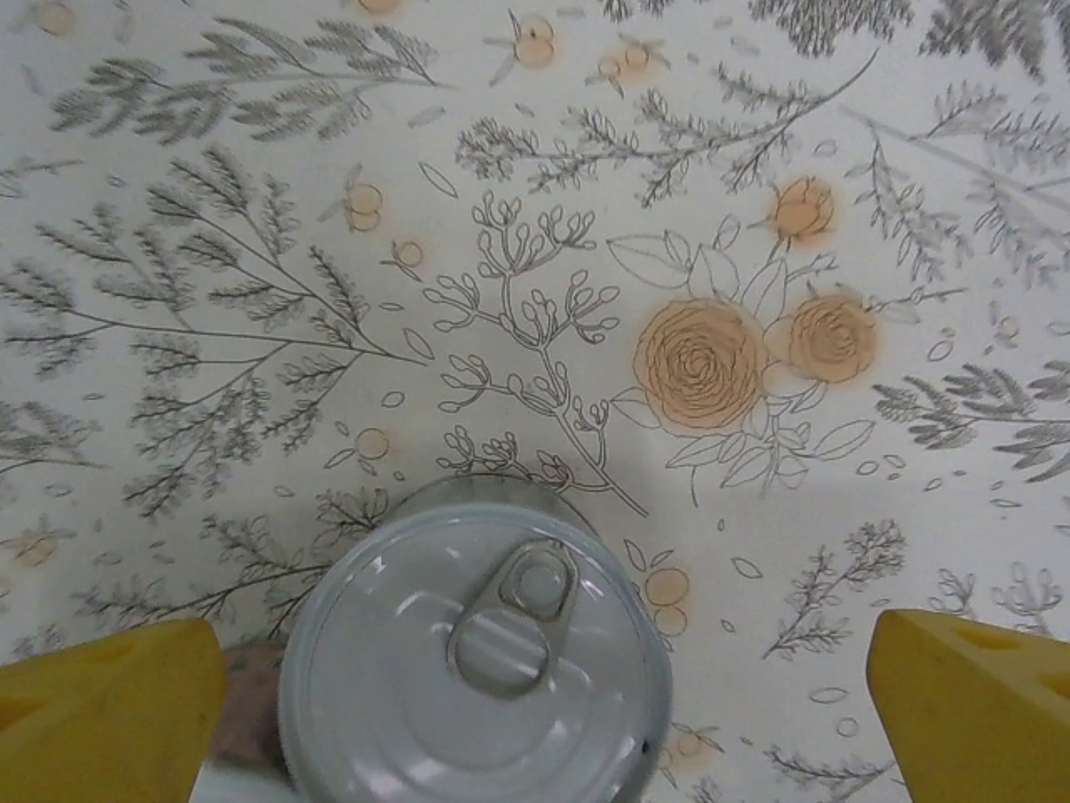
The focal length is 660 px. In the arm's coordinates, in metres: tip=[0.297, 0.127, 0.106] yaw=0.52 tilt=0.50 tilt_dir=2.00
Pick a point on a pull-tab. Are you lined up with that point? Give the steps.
Pull-tab: pixel (507, 639)
Spot straight below the gripper: (538, 596)
Offset right in the picture ≈ -0.006 m
Offset up in the picture ≈ -0.008 m
Picture right, in the arm's axes = (cos(yaw), sin(yaw)) = (cos(0.52), sin(0.52)) = (0.868, 0.497)
Picture up, in the arm's axes = (-sin(yaw), cos(yaw)) = (-0.497, 0.868)
Move = offset right × picture right + offset up × picture up = -0.006 × (0.868, 0.497) + (-0.008) × (-0.497, 0.868) = (-0.001, -0.010) m
Target = tip + move = (0.297, 0.127) + (-0.001, -0.010) = (0.296, 0.117) m
Distance to move = √((-0.001)² + (-0.010)²) = 0.010 m
Lined up (within 0.02 m)? 0.010 < 0.02, so yes
